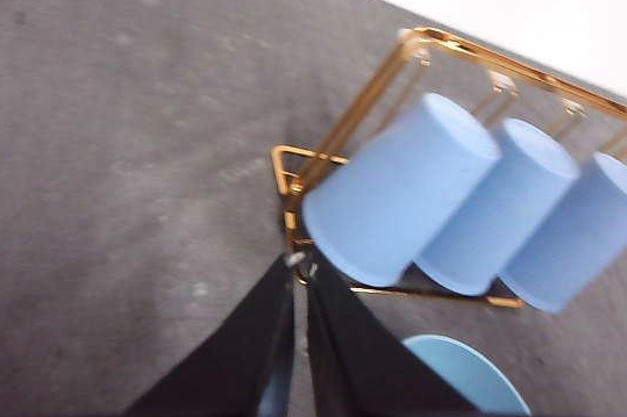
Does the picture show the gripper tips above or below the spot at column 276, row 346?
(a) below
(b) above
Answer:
b
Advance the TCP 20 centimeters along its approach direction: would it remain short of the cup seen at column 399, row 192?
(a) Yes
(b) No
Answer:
b
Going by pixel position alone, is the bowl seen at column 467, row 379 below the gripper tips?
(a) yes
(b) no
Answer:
a
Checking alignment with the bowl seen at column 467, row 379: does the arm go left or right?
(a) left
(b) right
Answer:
b
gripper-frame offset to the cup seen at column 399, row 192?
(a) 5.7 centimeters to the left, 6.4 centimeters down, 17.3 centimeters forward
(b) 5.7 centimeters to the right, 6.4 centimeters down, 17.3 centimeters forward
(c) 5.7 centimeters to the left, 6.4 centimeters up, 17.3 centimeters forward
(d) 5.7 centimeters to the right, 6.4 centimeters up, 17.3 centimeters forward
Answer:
b
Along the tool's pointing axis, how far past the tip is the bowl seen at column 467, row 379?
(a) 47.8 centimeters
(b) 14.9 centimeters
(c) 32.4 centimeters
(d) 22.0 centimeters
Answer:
b
